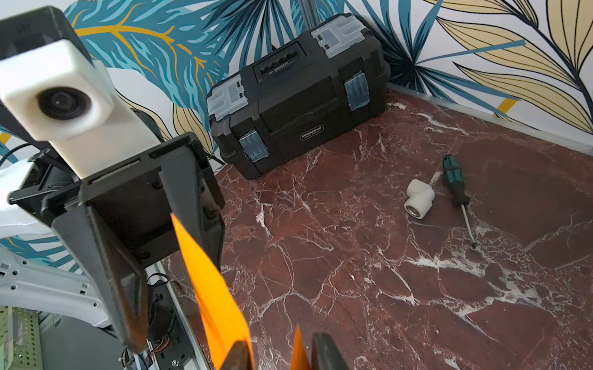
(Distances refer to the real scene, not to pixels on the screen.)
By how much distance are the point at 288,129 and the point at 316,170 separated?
11.5 centimetres

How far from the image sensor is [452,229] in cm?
51.7

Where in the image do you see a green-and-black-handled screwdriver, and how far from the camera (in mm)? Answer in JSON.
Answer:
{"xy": [458, 193], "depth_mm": 525}

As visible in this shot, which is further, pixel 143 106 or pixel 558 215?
pixel 143 106

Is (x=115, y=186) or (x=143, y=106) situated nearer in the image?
(x=115, y=186)

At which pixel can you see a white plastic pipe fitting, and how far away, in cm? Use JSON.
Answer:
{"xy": [420, 198], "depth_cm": 53.0}

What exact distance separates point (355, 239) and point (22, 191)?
495mm

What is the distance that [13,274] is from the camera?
361 millimetres

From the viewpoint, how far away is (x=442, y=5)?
55.7 centimetres

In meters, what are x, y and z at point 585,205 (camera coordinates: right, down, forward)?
(0.447, 0.031, 0.470)

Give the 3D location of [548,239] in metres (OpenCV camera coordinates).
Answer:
(0.386, 0.078, 0.463)

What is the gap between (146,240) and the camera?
181 millimetres

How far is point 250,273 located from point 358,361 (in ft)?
0.844

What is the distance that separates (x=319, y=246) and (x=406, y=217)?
6.92 inches

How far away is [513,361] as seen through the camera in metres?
0.398

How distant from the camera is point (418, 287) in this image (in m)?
0.483

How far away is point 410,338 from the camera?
44.8 cm

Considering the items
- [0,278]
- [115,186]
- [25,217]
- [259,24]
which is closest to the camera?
[115,186]

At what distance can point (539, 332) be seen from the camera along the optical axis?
40.6cm
